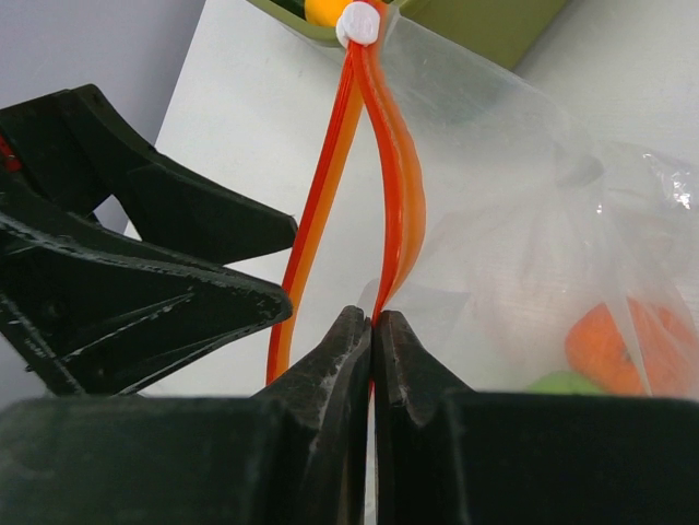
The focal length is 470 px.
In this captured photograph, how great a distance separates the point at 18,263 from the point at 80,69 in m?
0.649

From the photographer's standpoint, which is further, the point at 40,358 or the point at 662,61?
the point at 662,61

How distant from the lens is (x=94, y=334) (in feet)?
0.571

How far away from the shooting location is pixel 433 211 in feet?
1.369

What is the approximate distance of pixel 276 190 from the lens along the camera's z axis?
0.552 m

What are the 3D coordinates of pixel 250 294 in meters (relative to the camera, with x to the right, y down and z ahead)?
(-0.036, 0.012, 0.176)

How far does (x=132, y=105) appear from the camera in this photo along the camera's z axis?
2.439 feet

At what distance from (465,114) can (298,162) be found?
208mm

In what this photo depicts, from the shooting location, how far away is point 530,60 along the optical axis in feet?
1.334

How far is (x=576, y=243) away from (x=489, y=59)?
0.163 metres

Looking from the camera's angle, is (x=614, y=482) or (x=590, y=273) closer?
(x=614, y=482)

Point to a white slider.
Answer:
(360, 22)

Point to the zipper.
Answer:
(399, 186)

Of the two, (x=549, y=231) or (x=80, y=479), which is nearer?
(x=80, y=479)

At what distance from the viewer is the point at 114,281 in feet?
0.550

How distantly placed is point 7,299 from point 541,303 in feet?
1.045

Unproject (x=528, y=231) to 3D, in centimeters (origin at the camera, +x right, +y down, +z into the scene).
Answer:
(14.3, -2.5, 36.7)

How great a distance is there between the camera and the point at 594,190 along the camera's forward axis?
34.5cm

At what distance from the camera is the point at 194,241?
0.239 m
